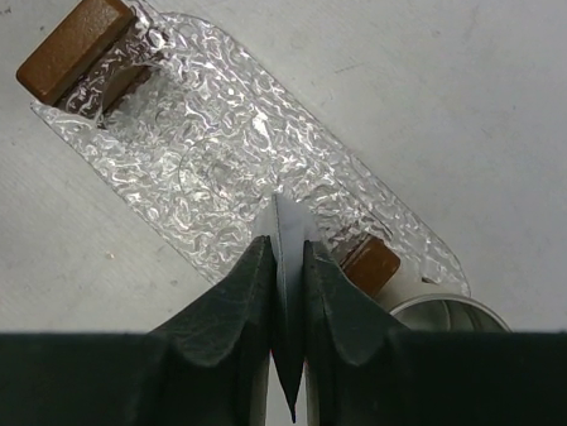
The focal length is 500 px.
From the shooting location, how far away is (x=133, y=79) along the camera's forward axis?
27.8 centimetres

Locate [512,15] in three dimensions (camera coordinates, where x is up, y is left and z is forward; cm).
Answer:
(12.5, -14.5, 30.4)

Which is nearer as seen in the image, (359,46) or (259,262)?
(259,262)

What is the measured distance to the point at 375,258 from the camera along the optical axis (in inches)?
9.07

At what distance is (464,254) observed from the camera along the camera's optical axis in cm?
31.3

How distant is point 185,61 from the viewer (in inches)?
11.89

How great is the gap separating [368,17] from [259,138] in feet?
0.335

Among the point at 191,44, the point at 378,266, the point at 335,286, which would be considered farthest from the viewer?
the point at 191,44

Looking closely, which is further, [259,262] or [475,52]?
[475,52]

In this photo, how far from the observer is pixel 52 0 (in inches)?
11.89

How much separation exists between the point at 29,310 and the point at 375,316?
0.288 meters

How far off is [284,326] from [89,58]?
16.9cm

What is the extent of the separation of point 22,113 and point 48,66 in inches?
3.94

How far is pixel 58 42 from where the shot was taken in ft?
0.729

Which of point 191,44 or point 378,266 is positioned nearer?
point 378,266

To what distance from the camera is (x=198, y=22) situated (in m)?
0.302

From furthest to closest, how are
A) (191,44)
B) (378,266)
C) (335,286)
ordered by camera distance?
1. (191,44)
2. (378,266)
3. (335,286)

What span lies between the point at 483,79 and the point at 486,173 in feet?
0.197

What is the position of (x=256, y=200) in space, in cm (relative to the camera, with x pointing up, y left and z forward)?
(0.8, 1.6, 30.8)

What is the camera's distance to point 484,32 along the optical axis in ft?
0.999

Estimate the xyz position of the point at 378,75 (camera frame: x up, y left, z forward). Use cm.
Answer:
(8.6, -5.9, 30.6)

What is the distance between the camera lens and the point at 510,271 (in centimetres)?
31.4

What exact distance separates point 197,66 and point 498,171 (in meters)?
0.199
